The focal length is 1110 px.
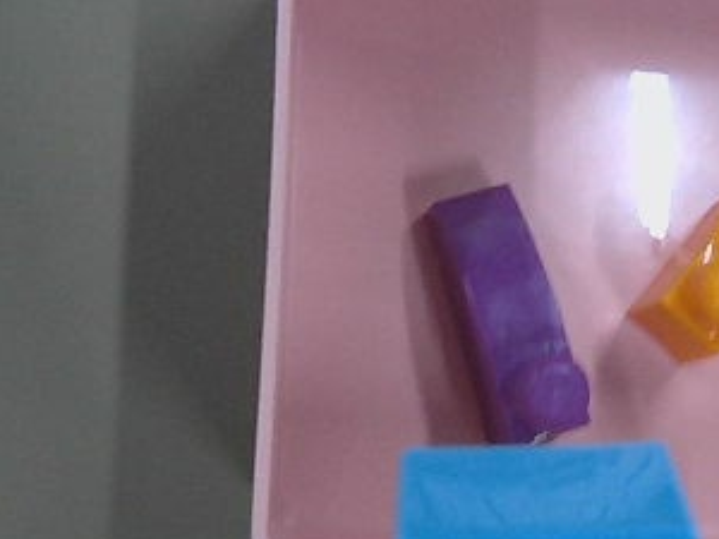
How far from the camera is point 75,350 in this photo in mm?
416

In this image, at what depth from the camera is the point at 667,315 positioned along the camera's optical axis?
1.369 ft

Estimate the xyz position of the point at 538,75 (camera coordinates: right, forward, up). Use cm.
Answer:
(7.2, 45.3, 7.8)

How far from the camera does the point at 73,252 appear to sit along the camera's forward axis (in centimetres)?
42.3

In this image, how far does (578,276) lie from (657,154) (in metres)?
0.062

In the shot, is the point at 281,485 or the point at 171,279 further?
the point at 171,279

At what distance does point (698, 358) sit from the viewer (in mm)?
427

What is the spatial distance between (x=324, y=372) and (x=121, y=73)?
0.137 m

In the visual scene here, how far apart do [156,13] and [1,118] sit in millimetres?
70

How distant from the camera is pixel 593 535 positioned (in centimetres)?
14.0

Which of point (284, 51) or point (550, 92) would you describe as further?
point (550, 92)

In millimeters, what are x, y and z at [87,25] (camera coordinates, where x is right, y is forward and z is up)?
(-102, 439, 91)

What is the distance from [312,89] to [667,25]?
151 millimetres

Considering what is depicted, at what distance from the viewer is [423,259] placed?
0.436 metres

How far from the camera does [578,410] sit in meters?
0.381

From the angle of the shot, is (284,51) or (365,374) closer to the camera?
(284,51)

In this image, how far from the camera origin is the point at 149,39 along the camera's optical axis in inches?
17.33

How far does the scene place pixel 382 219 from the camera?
43.7 cm

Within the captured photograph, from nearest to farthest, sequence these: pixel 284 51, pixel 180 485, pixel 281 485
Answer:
pixel 284 51, pixel 281 485, pixel 180 485

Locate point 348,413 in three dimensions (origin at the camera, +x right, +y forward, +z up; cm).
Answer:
(-0.4, 42.2, -5.5)

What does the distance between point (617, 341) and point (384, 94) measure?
135 millimetres

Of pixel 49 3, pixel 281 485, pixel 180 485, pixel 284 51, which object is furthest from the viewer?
pixel 49 3

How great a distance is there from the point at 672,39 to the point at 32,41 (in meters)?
0.253
